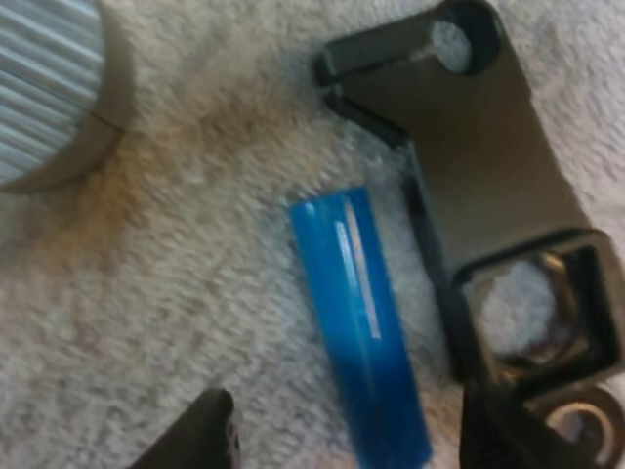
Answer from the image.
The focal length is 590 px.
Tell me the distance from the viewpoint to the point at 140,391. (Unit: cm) About 13.2 centimetres.
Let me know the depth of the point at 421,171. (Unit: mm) Close to 123 millimetres.
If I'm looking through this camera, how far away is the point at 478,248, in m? I'd say 0.125 metres.
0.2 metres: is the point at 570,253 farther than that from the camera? nope
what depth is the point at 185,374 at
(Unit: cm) I'd estimate 13.3 centimetres.
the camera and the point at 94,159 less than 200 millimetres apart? yep
